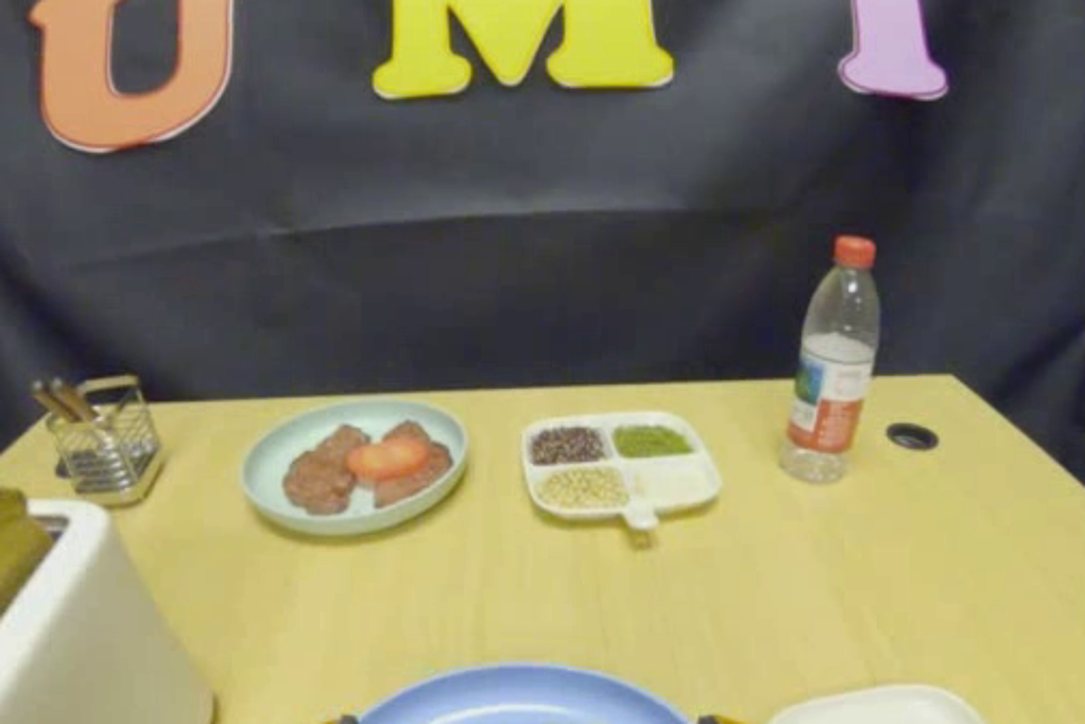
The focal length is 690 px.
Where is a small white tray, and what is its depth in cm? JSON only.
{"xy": [671, 484], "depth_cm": 56.7}
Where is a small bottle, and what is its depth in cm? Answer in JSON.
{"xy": [843, 308], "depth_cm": 50.4}
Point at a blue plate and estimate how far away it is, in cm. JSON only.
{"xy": [460, 705], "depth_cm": 35.1}
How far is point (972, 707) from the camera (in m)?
0.329
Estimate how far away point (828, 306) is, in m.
0.514
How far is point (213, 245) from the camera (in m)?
0.754
